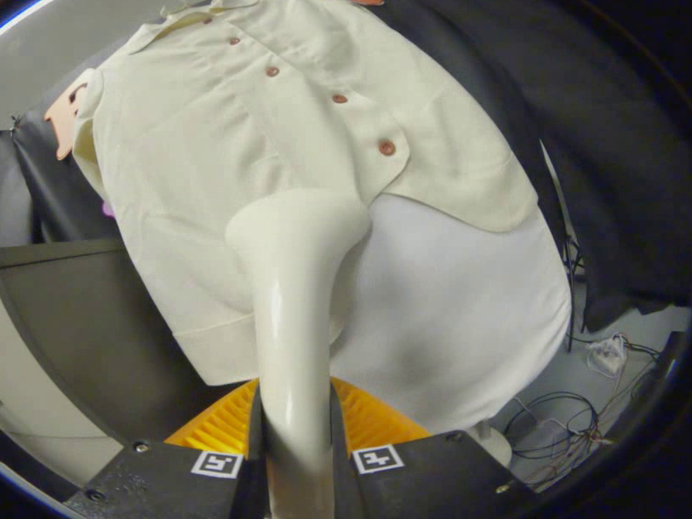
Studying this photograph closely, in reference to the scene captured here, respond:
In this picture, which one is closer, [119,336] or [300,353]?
[300,353]

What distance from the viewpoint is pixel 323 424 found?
10.2 centimetres

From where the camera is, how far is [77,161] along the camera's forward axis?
7.31 inches

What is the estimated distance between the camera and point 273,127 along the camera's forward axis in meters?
0.21

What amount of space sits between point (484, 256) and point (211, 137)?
0.898ft

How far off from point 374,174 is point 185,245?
17.5 centimetres

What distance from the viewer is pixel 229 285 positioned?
0.687 ft

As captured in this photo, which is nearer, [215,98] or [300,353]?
[300,353]

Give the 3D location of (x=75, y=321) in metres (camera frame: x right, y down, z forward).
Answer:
(-0.188, 0.051, 0.122)

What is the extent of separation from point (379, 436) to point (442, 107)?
11.85 inches

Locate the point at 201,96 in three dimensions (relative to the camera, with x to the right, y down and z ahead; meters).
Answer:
(-0.135, -0.191, 0.206)

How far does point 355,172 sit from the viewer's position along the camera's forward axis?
225mm

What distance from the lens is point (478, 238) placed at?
0.758 feet

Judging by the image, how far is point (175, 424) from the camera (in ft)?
0.54

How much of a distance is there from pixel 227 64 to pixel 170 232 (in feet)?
0.72

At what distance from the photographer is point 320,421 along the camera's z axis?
4.04 inches

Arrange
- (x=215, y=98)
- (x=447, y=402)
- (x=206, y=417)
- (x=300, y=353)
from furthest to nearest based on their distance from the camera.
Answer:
(x=447, y=402) > (x=215, y=98) > (x=300, y=353) > (x=206, y=417)
